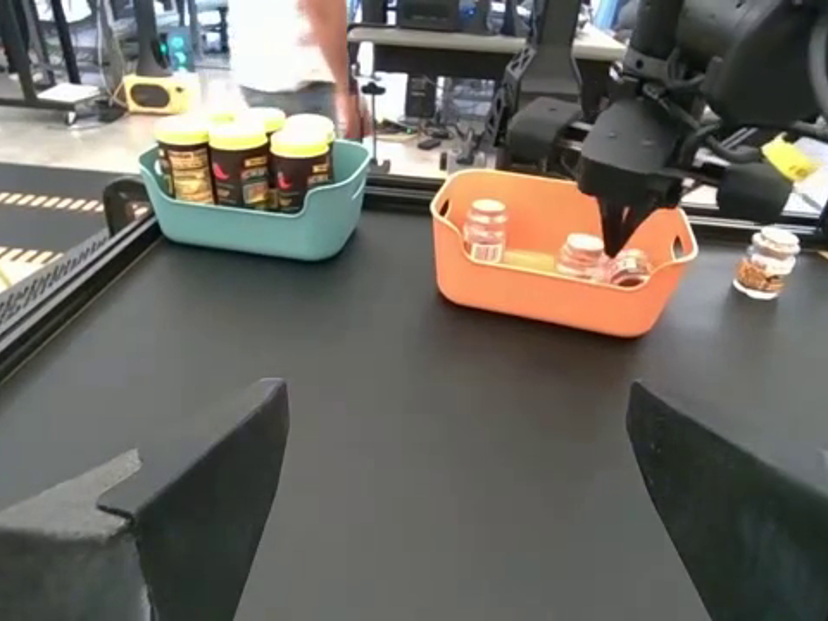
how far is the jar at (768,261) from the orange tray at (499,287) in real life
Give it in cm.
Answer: Around 26.4 centimeters, point to point.
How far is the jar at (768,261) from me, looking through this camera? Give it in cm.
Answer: It's 50.7 centimeters away.
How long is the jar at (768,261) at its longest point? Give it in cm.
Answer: close to 6.7 centimeters
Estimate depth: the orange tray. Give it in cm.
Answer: That's 45.1 centimeters.
